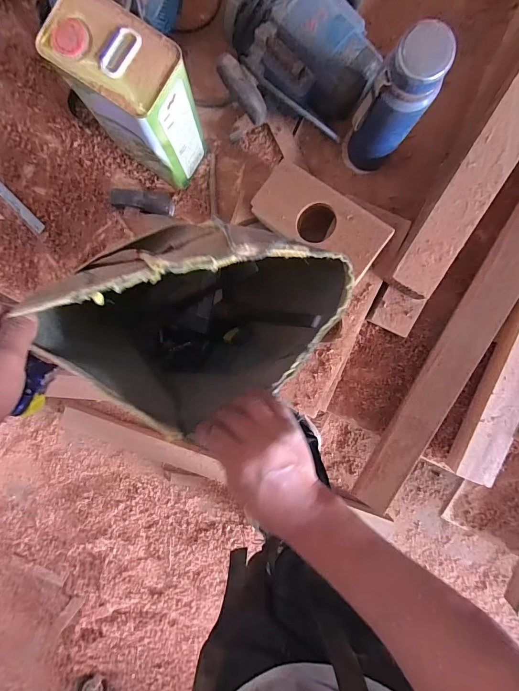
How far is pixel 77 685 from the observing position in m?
1.358

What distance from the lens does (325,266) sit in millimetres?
497

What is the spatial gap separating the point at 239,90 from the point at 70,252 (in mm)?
457

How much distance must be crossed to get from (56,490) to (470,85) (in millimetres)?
1720

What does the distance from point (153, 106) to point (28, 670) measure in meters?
2.069

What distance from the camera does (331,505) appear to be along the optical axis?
31.5cm

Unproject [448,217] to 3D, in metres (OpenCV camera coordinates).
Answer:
(0.304, -0.206, 0.557)

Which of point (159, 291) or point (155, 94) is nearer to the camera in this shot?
point (155, 94)

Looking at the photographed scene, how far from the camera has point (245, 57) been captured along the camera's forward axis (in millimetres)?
568

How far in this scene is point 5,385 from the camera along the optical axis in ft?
0.872

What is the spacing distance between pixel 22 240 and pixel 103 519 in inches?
42.35

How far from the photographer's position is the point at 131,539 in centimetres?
133.8

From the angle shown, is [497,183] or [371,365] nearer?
[497,183]

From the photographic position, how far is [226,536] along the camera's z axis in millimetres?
1334

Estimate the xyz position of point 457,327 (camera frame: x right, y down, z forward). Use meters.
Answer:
(0.357, -0.032, 0.623)

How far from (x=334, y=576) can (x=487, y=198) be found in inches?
22.92

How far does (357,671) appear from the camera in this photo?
1.205 feet

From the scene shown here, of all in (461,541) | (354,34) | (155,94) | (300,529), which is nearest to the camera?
(300,529)

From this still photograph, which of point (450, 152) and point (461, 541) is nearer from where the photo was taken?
point (450, 152)

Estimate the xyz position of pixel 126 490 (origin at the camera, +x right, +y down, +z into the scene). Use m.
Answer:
(-0.507, 0.555, 1.321)

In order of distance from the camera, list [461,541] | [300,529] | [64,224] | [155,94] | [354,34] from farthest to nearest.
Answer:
[461,541] > [64,224] > [354,34] > [155,94] > [300,529]

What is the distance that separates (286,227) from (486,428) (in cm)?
52.7

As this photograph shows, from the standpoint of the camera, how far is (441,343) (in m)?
0.637
